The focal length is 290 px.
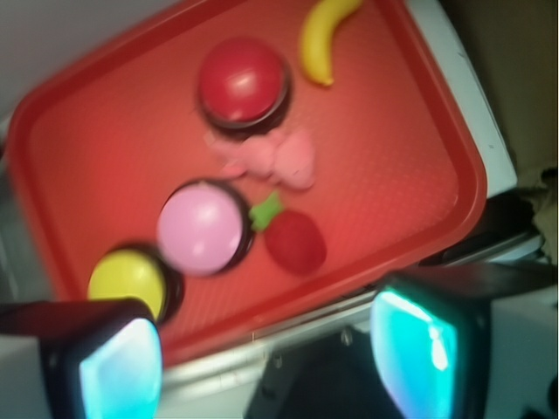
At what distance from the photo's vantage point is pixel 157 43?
272mm

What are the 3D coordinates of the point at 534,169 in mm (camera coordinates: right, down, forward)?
(237, -39, 231)

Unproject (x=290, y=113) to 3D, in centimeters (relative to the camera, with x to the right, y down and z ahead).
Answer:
(2.3, -9.2, 26.3)

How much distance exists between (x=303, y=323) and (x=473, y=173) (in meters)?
0.200

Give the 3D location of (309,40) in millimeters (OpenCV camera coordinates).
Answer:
(38, -150, 244)

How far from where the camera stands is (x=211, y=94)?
0.238m

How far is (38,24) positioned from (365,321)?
0.398m

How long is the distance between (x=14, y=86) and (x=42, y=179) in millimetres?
105

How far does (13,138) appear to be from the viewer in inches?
10.81

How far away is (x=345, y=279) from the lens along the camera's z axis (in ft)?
0.822

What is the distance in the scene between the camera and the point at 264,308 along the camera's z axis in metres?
0.260

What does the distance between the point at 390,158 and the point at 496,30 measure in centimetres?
14.3

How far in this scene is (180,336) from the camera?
10.65 inches

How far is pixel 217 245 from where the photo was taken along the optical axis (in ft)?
0.780

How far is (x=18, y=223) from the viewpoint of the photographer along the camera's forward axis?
11.32 inches

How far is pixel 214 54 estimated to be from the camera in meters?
0.239

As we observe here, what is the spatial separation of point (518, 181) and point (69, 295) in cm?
44.8

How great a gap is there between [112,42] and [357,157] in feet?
0.859
